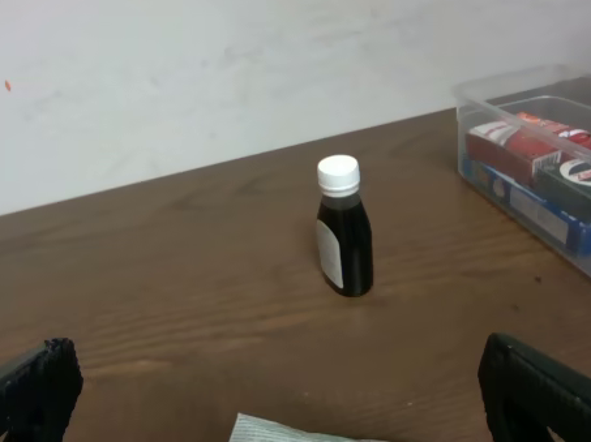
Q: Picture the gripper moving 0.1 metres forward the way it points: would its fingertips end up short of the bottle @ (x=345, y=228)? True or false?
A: true
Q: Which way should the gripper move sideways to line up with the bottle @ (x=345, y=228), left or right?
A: right
